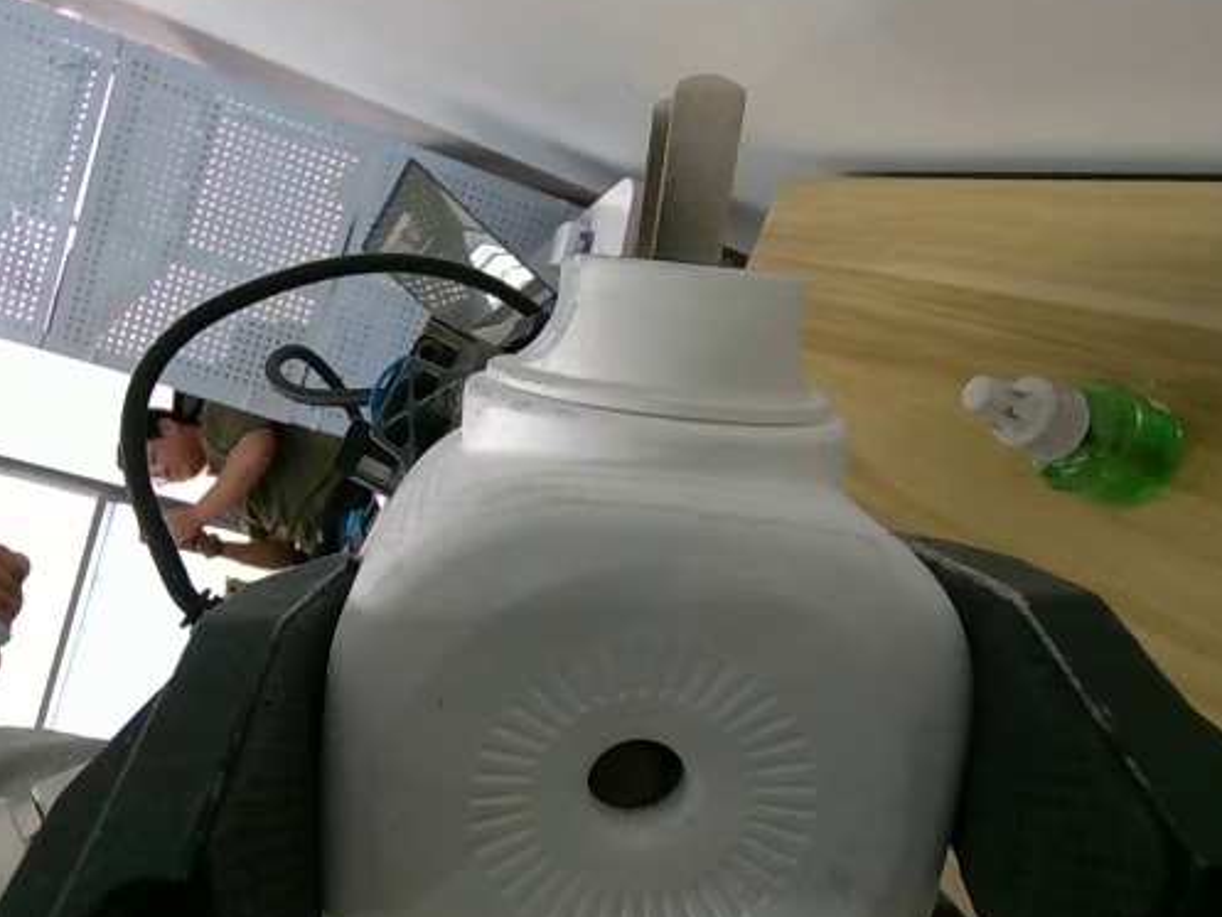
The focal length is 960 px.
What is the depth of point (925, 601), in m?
0.079
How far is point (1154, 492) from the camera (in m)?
0.364
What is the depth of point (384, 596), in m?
0.077
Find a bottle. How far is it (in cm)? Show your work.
Pixel: (1100, 441)
Opposite edges: (1054, 488), (1085, 384)
Span in pixels = √((1085 − 1054)² + (488 − 384)²) = 109 px
True span ≈ 4.1 cm
Distance from the camera = focal length × true span / span in pixels = 960 × 4.1 / 109 = 36.1 cm
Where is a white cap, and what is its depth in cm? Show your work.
Pixel: (1036, 414)
Opposite edges: (971, 381), (1083, 437)
Span in pixels = √((1083 − 971)² + (437 − 381)²) = 125 px
True span ≈ 4.7 cm
Distance from the camera = focal length × true span / span in pixels = 960 × 4.7 / 125 = 36.1 cm
